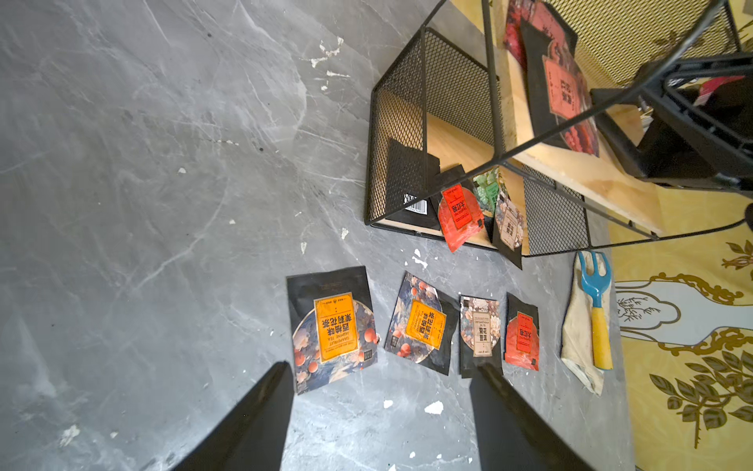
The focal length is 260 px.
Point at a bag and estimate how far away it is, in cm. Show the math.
Pixel: (335, 339)
Opposite edges: (292, 335), (374, 323)
Size in the image = √((374 − 292)² + (335 − 323)²) = 83 px
Real size ≈ 7.9 cm
Distance from the camera = focal length × real size / size in the image = 260 × 7.9 / 83 = 24.7 cm
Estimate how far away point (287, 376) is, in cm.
9.1
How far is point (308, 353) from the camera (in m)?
0.23
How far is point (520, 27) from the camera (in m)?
0.17
